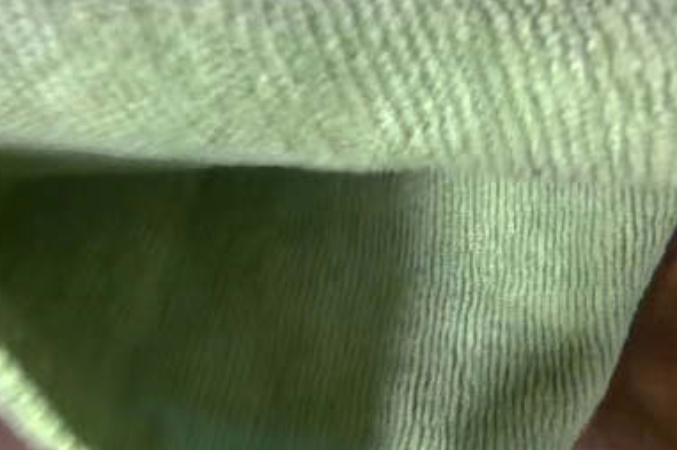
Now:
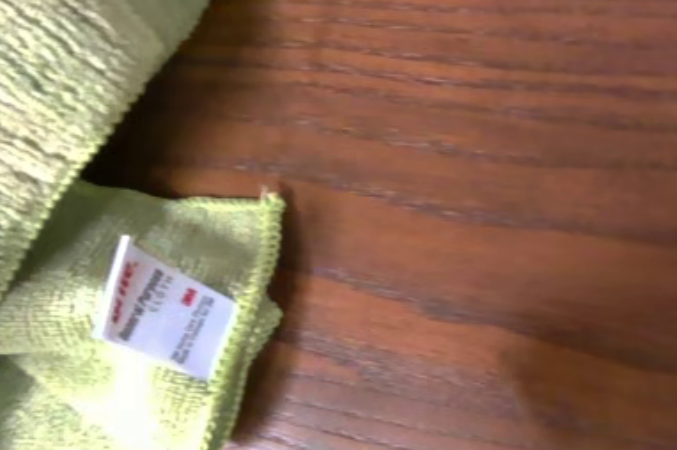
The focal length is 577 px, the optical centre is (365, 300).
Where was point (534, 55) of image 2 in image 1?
out of view
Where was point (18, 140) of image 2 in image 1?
out of view
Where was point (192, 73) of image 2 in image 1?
out of view
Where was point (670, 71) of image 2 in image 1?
out of view
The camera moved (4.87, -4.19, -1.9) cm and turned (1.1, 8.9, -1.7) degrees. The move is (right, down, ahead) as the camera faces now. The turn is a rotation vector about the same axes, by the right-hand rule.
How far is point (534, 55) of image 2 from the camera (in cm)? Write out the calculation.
Same point in image 1: out of view, so can't triangulate
Estimated depth ≈ 14.7 cm
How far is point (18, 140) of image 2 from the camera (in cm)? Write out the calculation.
Same point in image 1: out of view, so can't triangulate
Estimated depth ≈ 13.3 cm
